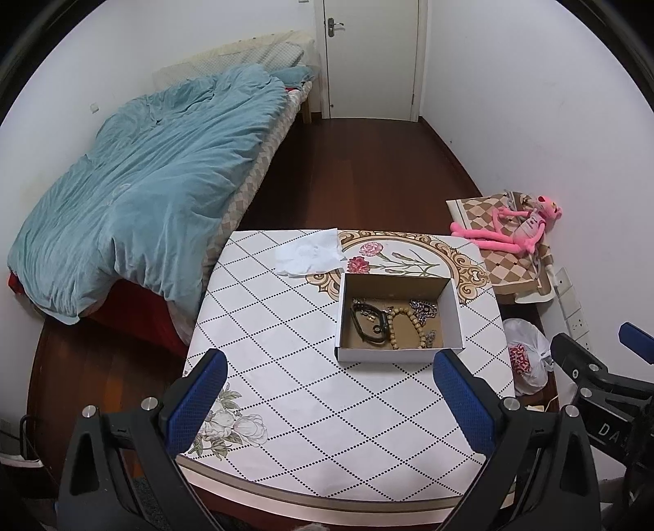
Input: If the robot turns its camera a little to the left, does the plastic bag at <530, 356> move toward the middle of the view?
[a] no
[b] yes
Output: [a]
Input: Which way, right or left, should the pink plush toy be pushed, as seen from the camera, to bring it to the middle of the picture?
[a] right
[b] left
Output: [b]
